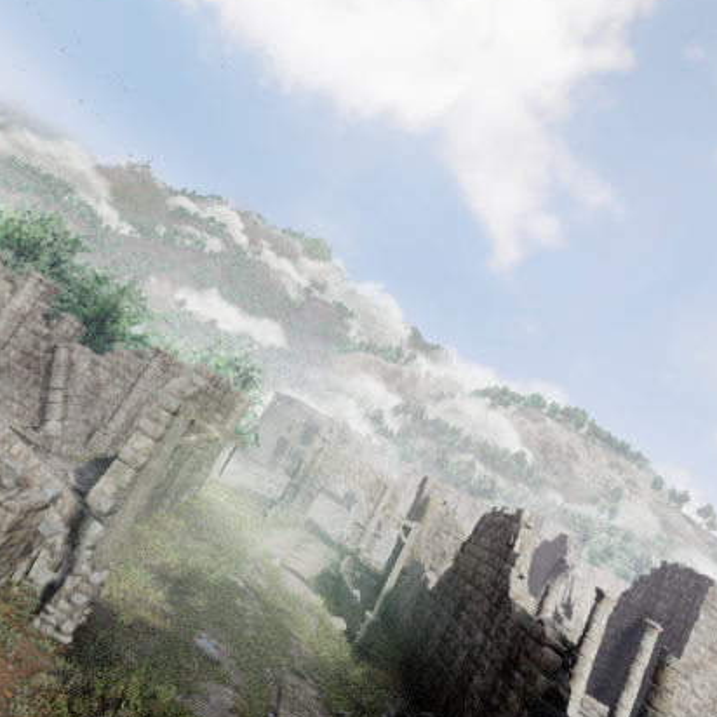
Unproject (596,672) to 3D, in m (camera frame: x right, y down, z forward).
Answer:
(11.10, 14.64, 29.36)

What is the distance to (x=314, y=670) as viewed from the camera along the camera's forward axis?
53.4 ft

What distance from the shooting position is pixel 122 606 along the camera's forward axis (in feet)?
42.8

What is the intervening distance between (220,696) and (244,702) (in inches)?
27.6

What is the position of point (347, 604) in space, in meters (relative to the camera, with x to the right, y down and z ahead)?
(-0.62, 10.37, 25.37)

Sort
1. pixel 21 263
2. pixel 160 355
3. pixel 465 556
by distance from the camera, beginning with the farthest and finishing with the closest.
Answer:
pixel 21 263 → pixel 160 355 → pixel 465 556

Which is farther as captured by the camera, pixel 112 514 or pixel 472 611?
pixel 472 611

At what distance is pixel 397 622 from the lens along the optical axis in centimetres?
2712

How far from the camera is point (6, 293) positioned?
24.2 metres

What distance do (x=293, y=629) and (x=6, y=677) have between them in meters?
11.1

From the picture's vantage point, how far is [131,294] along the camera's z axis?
34620 mm

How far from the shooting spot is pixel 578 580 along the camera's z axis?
36.0 m

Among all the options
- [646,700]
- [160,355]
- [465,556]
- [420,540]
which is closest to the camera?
[646,700]

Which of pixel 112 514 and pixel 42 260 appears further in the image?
pixel 42 260

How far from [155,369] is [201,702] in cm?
2020

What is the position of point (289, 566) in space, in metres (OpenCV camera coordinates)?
(-3.36, 9.58, 27.36)

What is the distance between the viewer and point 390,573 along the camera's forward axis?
71.5 feet

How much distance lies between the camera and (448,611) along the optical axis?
2150 cm

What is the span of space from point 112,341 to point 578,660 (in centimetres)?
2902

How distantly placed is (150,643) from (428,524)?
22.5 m

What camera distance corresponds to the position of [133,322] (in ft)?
113

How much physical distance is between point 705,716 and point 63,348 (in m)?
29.9

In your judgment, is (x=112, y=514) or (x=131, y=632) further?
(x=112, y=514)
